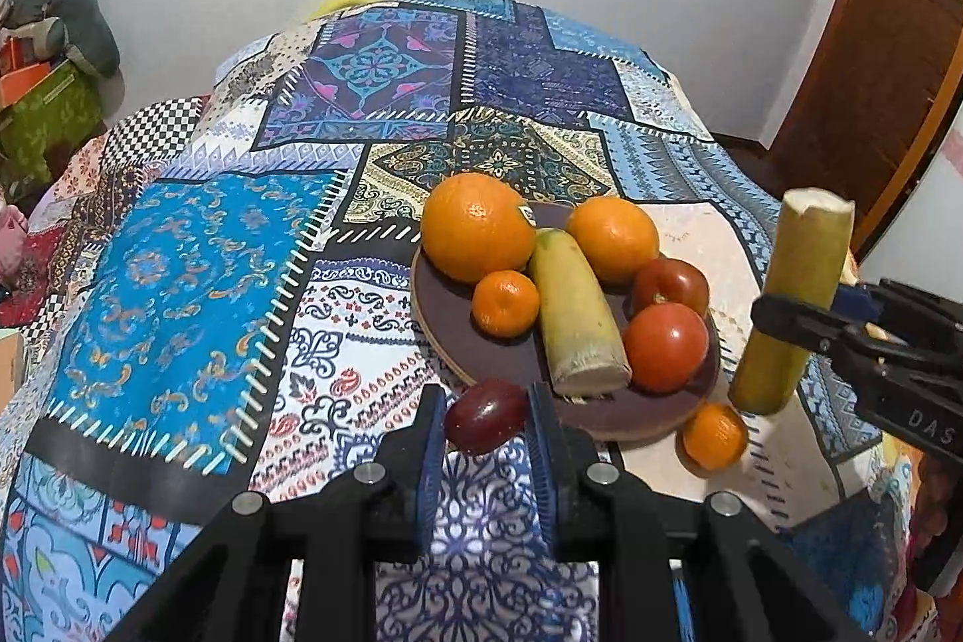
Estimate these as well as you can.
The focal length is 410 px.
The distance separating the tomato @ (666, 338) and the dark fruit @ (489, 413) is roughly 12 centimetres.
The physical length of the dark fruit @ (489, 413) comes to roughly 3 centimetres.
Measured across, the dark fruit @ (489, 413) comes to 2 centimetres.
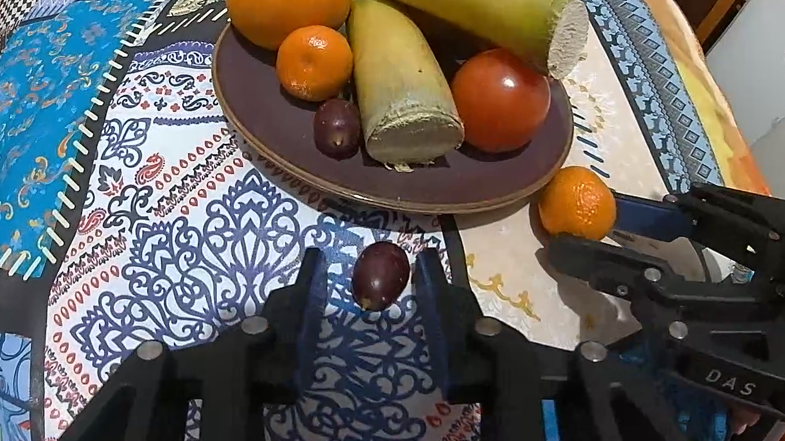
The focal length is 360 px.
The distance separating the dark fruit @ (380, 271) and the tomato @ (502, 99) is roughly 8 centimetres.
